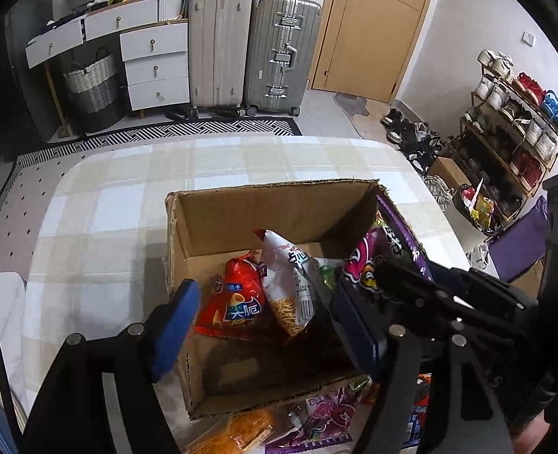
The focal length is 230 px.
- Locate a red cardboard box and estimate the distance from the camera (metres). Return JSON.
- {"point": null, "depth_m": null}
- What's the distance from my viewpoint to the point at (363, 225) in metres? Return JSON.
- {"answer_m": 0.248}
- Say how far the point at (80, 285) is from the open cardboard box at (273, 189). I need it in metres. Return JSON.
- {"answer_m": 0.254}
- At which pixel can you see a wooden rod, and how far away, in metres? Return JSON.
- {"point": null, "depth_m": null}
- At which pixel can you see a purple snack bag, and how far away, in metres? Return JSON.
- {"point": [372, 257], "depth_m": 0.188}
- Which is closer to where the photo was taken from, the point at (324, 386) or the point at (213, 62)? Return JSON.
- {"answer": "point at (324, 386)"}
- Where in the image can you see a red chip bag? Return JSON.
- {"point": [236, 306]}
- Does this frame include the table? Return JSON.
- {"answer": true}
